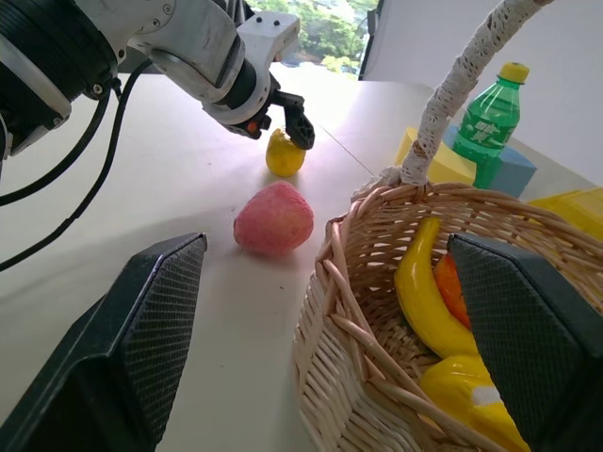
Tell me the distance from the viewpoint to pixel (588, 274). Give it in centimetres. 27.7
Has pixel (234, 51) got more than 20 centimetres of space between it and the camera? Yes
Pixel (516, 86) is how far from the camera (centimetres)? 44.5
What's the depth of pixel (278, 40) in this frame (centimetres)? 31.9
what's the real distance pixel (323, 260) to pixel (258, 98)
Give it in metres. 0.182
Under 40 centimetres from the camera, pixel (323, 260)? Yes
